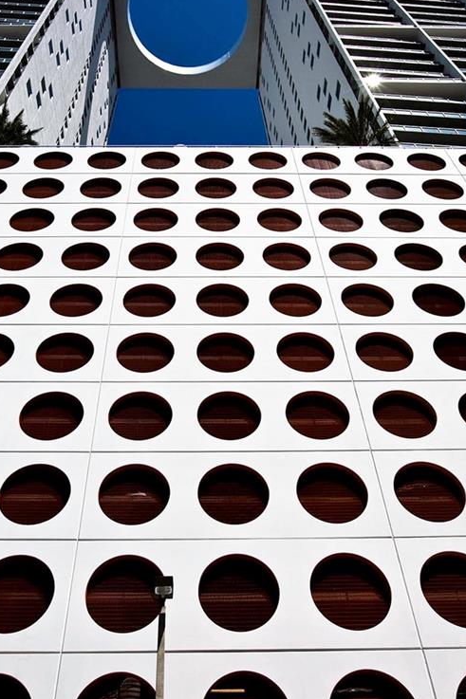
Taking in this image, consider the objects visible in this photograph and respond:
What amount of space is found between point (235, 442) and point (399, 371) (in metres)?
4.73

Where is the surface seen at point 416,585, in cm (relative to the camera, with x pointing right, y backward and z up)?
(326, -1153, -421)

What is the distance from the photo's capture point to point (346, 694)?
10369 mm

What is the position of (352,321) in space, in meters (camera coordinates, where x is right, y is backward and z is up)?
(3.17, -16.69, 0.76)

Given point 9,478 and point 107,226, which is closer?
point 9,478

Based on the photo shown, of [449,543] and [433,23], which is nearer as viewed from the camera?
[449,543]

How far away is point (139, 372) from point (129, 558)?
483cm

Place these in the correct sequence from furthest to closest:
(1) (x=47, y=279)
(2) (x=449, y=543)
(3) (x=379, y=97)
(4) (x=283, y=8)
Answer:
(4) (x=283, y=8)
(3) (x=379, y=97)
(1) (x=47, y=279)
(2) (x=449, y=543)

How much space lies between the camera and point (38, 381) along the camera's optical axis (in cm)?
1462

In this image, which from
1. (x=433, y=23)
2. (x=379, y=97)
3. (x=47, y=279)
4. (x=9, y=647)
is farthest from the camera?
(x=433, y=23)

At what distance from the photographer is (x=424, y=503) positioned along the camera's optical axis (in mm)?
12996

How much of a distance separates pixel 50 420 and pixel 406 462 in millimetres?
7863

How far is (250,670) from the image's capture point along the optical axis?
405 inches

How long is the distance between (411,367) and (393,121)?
2252 cm

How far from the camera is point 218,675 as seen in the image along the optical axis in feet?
33.3

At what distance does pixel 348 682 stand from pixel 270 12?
72835mm

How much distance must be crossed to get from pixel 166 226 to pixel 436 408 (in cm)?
993

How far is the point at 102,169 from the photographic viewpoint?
22.2m

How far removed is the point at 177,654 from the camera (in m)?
10.4

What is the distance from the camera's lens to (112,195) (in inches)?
819

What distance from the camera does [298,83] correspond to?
53.5m

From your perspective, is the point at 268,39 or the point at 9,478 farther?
the point at 268,39

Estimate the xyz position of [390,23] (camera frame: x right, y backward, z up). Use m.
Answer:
(11.72, -45.49, 24.36)
